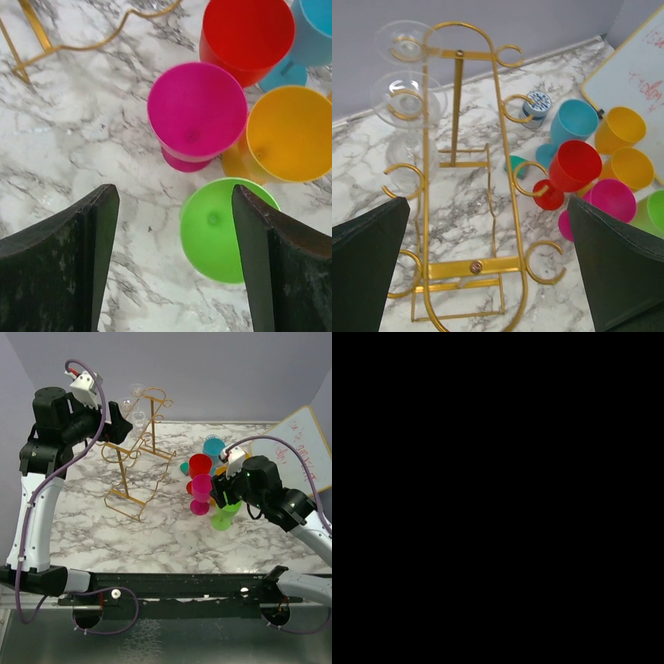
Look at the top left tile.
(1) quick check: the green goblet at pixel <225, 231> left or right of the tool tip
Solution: right
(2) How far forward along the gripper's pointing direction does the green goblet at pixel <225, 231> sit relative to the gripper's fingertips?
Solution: 4.3 centimetres
